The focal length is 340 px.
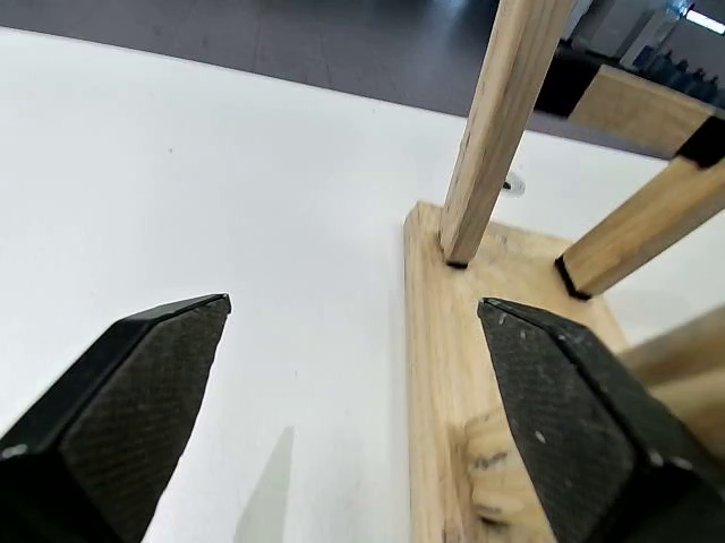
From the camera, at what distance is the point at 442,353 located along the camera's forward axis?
0.186m

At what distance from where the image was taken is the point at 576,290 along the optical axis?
0.814 feet

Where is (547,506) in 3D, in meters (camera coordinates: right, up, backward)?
(0.036, -0.042, -0.067)

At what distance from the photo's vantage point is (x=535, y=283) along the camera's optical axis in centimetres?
24.2

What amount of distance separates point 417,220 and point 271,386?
154mm

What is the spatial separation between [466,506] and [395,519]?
31 millimetres

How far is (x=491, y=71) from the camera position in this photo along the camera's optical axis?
0.167 metres

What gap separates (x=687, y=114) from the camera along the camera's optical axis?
15.4cm

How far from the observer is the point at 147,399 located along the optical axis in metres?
0.064

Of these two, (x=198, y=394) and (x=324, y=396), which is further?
(x=324, y=396)

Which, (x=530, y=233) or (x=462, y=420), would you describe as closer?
(x=462, y=420)

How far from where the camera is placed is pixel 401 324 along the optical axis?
213 millimetres

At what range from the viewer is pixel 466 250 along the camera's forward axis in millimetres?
223

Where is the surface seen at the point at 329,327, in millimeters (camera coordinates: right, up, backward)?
(-20, -22, -197)

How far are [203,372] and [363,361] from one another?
113 mm

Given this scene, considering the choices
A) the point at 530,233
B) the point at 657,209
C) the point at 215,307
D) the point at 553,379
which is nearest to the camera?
the point at 553,379

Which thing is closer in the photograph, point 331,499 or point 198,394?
point 198,394

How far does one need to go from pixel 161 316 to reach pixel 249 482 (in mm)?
104

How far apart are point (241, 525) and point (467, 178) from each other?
0.654 feet

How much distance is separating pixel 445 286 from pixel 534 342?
0.479ft

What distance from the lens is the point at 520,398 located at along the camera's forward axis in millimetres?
77

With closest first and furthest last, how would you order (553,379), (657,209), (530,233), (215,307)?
(553,379) → (215,307) → (657,209) → (530,233)

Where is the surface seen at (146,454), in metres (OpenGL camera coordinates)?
(-0.040, -0.031, -0.064)
